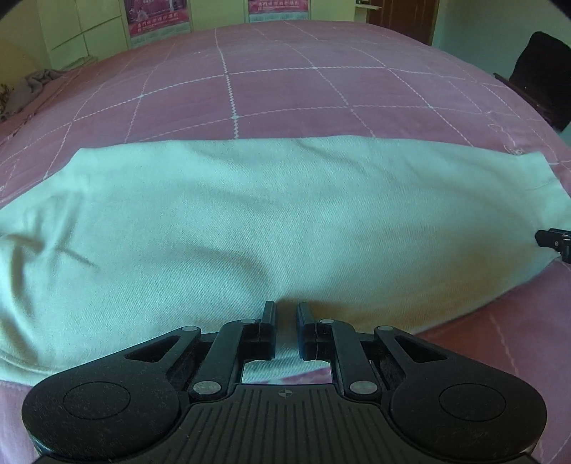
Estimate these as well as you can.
Comparing how far the pink quilted bedspread @ (286,89) and the spot at (195,29) are from the camera, the nearer is the pink quilted bedspread @ (286,89).
Out of the spot at (267,88) and the spot at (419,138), closest to the camera is the spot at (419,138).
The range offset of the spot at (400,182) beyond the spot at (401,258) is 3.9 centimetres.
